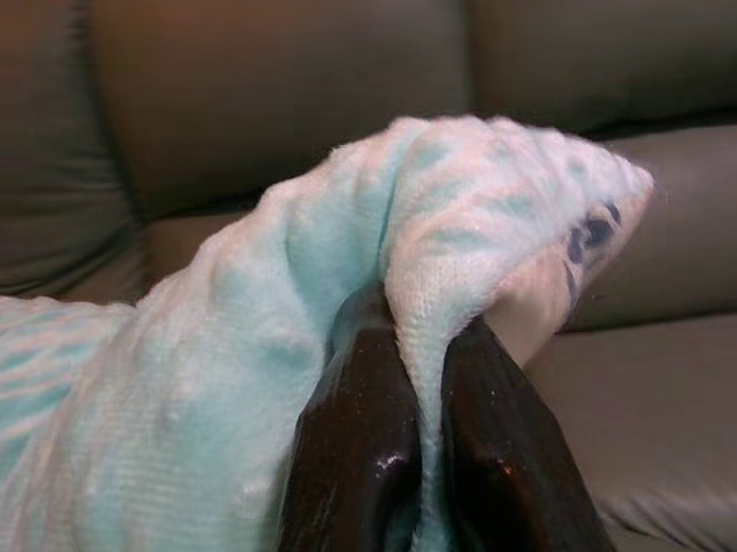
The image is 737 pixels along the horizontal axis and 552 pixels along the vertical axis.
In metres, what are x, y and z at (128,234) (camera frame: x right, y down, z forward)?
(-0.426, -0.074, 0.833)

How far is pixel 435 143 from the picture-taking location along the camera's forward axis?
0.12 m

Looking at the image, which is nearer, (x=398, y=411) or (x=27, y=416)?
(x=398, y=411)

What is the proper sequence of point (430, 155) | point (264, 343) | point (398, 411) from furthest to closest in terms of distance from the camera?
point (430, 155) > point (264, 343) > point (398, 411)

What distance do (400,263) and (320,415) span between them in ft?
0.12

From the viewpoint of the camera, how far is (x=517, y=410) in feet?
0.20

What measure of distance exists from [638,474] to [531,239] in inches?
19.33

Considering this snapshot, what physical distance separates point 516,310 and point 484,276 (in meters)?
0.02

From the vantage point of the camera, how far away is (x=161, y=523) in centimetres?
7.5

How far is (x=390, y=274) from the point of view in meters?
0.09

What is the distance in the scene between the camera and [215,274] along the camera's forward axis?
0.10 meters

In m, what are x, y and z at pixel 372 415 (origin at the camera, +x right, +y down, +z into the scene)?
(0.001, 0.018, 0.061)

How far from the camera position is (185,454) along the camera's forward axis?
3.08 inches

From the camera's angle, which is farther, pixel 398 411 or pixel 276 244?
pixel 276 244

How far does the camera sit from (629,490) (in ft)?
1.52

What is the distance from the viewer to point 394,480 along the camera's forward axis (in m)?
0.06

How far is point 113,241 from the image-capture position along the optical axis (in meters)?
0.83

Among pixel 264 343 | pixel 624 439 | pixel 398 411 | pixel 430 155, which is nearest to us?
pixel 398 411

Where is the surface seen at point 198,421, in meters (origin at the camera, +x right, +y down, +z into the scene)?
(-0.029, 0.025, 0.080)

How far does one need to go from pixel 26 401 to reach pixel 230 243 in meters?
0.07

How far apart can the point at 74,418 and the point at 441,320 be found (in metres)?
0.08

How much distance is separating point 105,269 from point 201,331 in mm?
856
